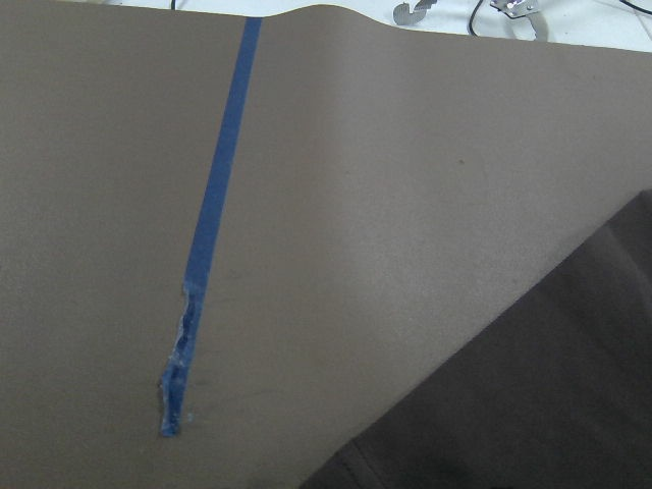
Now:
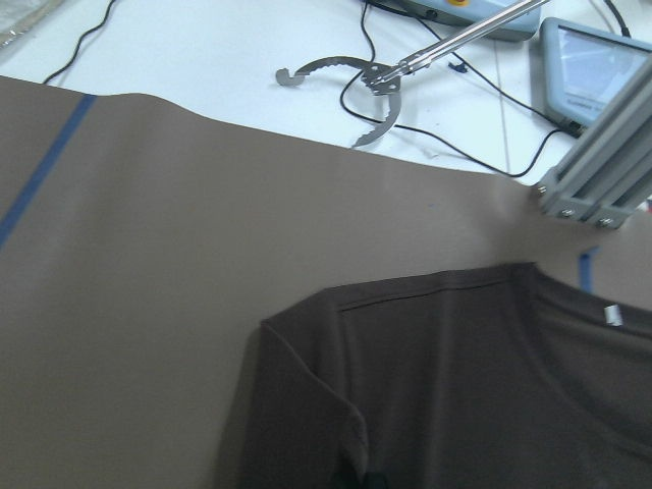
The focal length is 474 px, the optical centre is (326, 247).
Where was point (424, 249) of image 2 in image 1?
out of view
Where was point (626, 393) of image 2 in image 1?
out of view
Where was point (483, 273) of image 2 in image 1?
out of view
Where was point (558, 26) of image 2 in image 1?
out of view
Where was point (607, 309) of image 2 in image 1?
out of view
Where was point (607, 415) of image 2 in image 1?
out of view
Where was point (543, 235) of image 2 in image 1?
out of view
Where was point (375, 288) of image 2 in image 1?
out of view
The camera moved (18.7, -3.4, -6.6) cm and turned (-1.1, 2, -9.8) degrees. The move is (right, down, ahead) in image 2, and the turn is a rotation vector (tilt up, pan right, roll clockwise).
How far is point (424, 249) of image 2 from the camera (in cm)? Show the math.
In image 1: out of view, so can't triangulate
Estimated depth: about 35.3 cm
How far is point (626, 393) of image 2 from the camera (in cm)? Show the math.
In image 1: out of view, so can't triangulate
Estimated depth: about 32.2 cm
